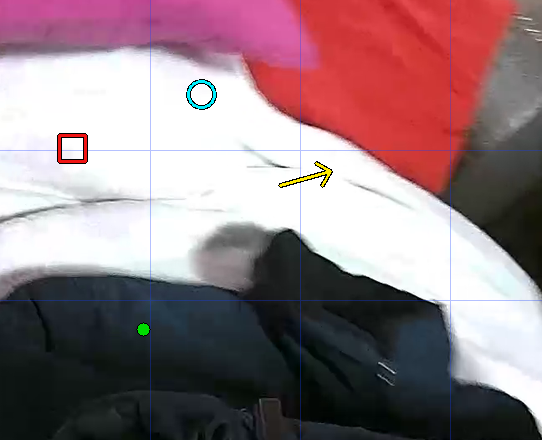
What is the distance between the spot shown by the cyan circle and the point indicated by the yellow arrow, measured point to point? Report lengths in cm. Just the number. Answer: 18.4
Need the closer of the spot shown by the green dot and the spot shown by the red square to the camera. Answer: spot shown by the green dot
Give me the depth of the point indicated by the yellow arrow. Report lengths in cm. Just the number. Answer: 50.7
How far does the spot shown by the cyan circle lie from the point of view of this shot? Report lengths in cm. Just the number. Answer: 36.4
